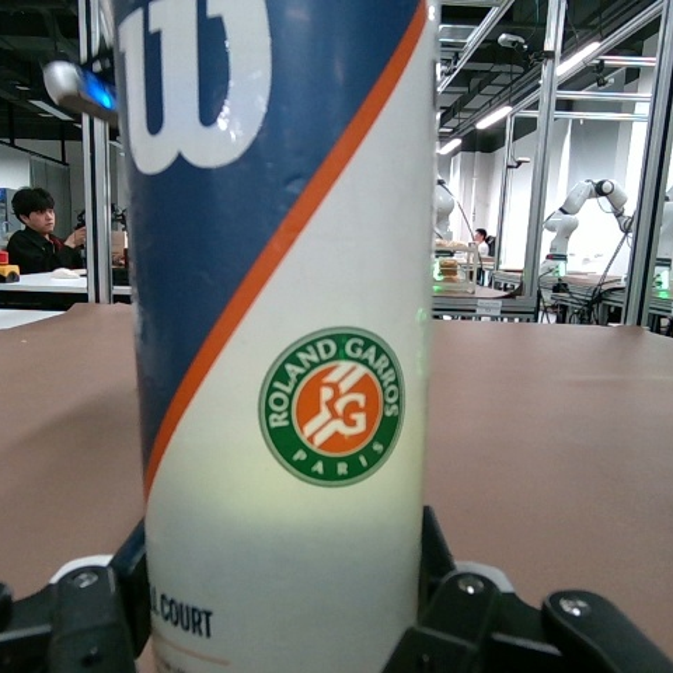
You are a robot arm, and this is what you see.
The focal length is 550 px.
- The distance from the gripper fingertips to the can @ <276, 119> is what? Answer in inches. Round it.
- About 5 in straight-line.
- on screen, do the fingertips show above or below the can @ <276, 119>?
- In the picture, the fingertips are below the can @ <276, 119>.
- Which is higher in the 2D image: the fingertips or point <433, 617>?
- In the 2D image, the fingertips appear higher than point <433, 617>.
